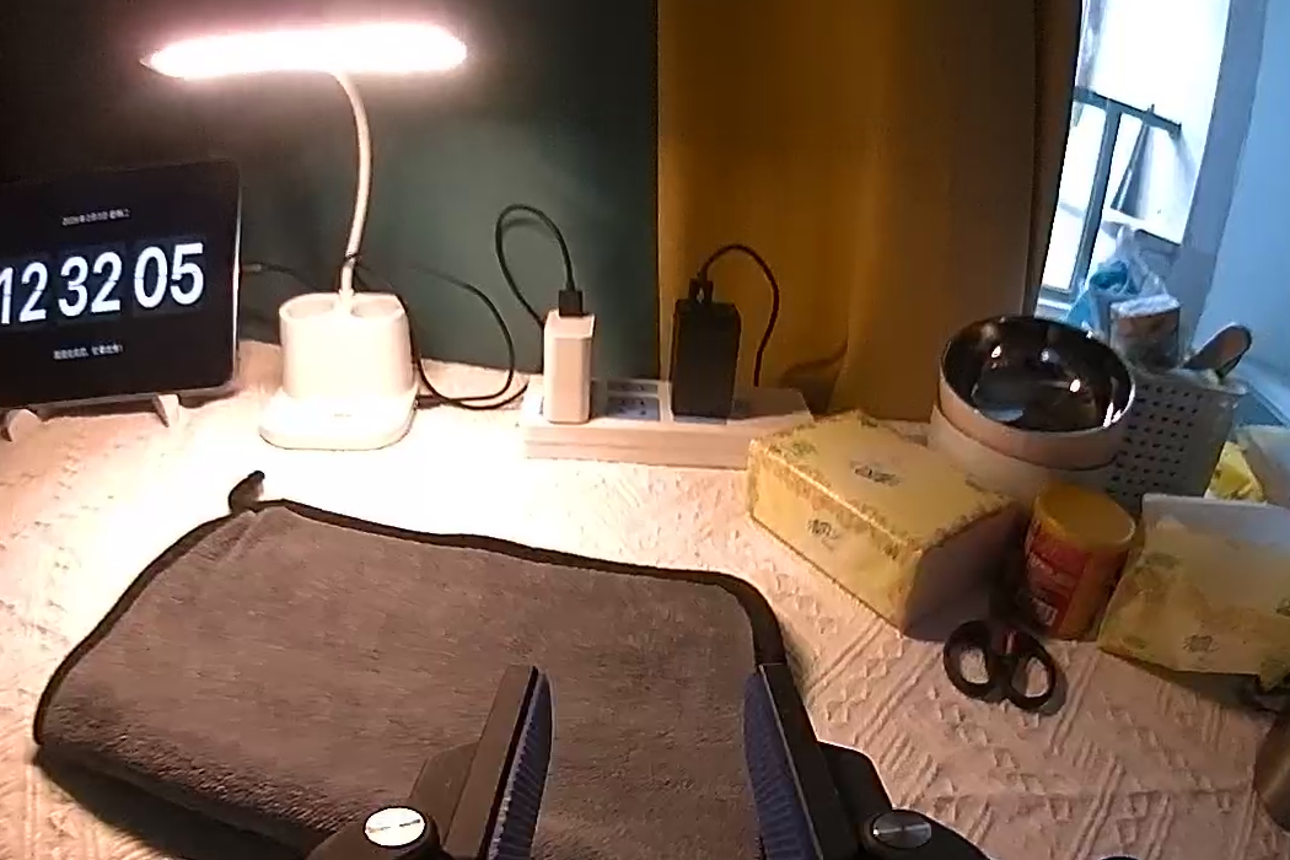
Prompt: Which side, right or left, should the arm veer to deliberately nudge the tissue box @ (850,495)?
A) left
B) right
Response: B)

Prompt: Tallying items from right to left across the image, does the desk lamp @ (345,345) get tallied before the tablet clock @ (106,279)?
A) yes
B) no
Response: A)

